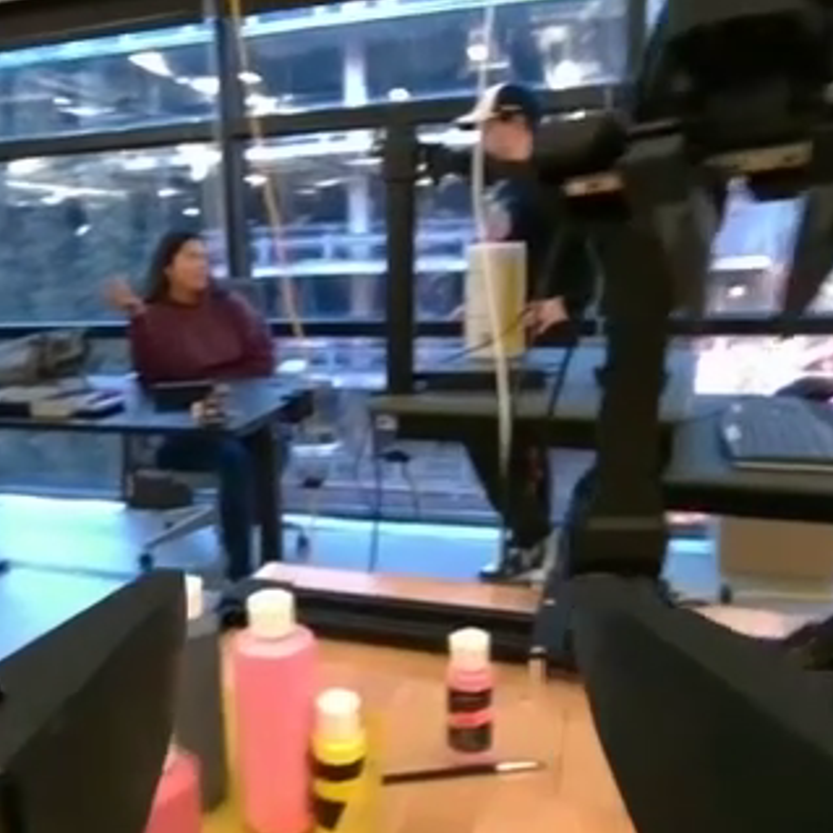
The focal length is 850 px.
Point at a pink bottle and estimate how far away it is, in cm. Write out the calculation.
Position in the image: (272, 648)
Endpoints: (236, 717), (312, 713)
Apparent size = √((312 − 236)² + (717 − 713)²) = 76 px
Actual size ≈ 4.8 cm
Depth = focal length × actual size ÷ apparent size = 850 × 4.8 ÷ 76 = 53.7 cm
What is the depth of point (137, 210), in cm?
371.0
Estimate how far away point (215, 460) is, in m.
2.69
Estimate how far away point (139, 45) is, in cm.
352.3
